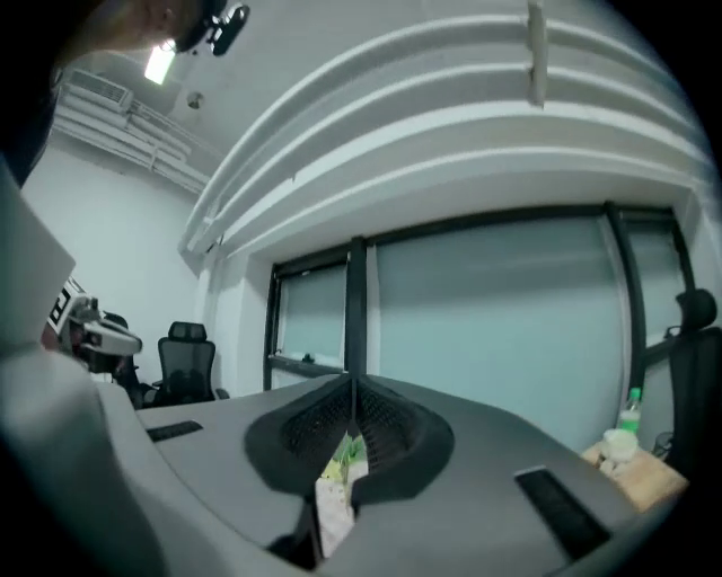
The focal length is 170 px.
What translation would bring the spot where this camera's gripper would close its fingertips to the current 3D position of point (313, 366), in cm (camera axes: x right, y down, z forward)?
(-32.5, 49.1, 99.2)

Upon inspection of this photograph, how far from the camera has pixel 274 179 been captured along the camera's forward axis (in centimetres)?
79.5

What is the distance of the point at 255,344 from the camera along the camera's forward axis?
1268 mm

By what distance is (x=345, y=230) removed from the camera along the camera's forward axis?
1.021 meters

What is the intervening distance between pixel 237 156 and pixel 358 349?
1225mm

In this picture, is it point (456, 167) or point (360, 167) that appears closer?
point (456, 167)

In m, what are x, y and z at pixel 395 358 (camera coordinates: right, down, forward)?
(0.199, 0.405, 0.927)

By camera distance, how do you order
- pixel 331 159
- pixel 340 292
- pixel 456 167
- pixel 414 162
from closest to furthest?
pixel 456 167, pixel 414 162, pixel 331 159, pixel 340 292

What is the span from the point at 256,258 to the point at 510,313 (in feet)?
6.061

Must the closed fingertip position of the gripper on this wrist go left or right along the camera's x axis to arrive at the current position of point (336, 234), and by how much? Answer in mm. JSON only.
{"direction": "left", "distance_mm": 150}

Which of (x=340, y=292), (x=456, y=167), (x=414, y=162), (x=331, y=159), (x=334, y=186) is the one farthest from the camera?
(x=340, y=292)

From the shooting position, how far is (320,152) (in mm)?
668

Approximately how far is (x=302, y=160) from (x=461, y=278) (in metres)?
1.024

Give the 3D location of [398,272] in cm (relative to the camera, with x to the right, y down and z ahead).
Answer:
(23.1, -10.1, 101.7)

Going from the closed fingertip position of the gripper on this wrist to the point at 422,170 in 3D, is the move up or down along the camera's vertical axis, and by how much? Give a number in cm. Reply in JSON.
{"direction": "up", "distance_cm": 61.1}

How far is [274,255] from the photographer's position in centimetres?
134.8

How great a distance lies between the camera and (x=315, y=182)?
34.82 inches

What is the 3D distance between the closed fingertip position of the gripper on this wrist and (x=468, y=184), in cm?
86.3

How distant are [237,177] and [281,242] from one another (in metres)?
0.523

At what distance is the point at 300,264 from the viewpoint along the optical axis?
4.448ft

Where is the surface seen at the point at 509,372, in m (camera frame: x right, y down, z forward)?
(0.733, 0.415, 0.630)

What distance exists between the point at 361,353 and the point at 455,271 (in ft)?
2.308

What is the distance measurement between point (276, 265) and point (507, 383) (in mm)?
1900

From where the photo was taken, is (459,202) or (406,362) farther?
(406,362)

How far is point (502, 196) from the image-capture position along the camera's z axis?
63.7 centimetres

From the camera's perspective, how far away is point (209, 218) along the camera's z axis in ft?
3.771
